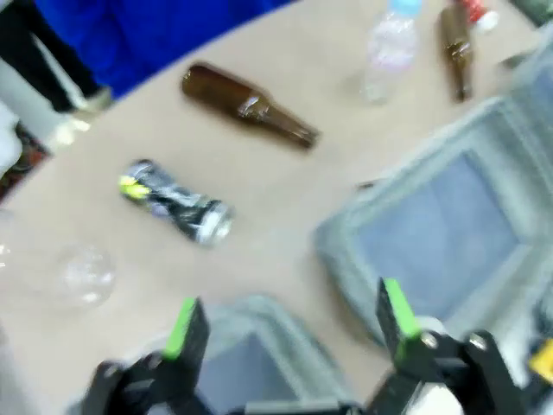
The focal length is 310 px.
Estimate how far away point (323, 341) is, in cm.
33.5
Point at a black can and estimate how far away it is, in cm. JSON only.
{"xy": [174, 203], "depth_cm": 32.6}
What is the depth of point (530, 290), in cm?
27.6
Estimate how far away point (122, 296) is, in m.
0.346
